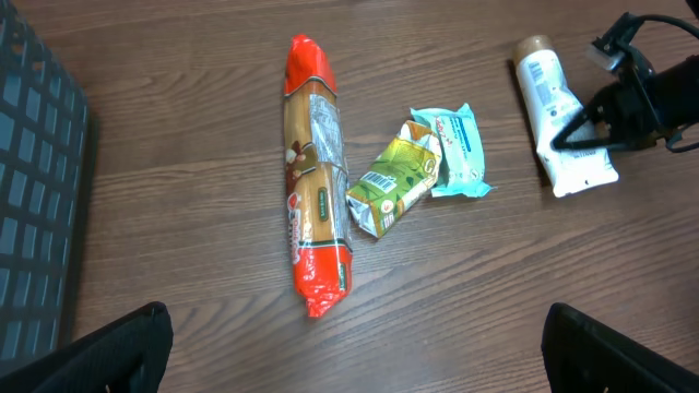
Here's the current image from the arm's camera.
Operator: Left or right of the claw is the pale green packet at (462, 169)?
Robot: right
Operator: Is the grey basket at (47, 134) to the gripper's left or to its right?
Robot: left
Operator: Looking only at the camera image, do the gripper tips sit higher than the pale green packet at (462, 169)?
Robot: no
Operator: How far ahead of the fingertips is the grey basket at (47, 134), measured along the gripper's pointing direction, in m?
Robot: 0.222m
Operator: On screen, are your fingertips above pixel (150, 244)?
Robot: no
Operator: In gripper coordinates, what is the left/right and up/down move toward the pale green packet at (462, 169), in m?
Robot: right by 0.123m, then down by 0.072m
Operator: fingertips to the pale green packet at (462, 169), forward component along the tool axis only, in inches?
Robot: 11.5in
